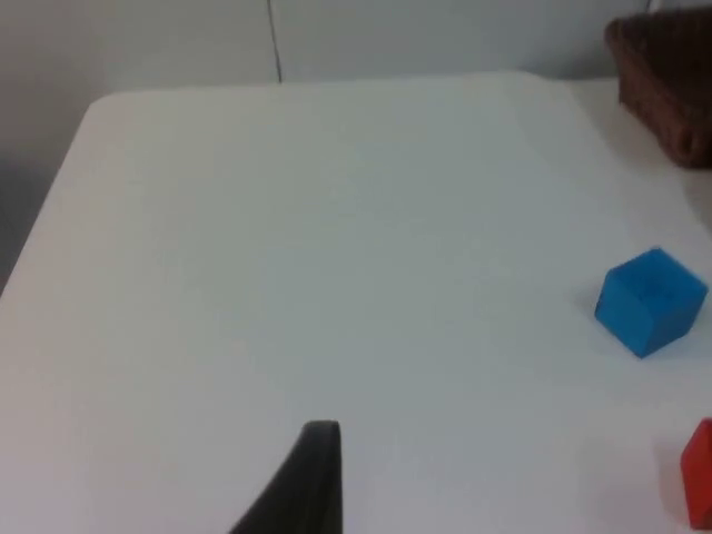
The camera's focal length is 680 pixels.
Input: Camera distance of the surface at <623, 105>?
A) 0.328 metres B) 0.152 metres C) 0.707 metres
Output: C
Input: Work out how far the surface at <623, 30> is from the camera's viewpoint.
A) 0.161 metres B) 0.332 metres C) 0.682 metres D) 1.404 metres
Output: C
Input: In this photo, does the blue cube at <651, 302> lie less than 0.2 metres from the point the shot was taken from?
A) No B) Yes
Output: A
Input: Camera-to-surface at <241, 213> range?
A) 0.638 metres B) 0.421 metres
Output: A
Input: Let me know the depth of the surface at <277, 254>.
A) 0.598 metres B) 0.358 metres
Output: A
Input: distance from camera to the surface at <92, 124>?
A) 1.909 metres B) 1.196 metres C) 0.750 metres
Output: C
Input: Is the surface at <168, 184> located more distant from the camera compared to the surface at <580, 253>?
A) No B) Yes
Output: B
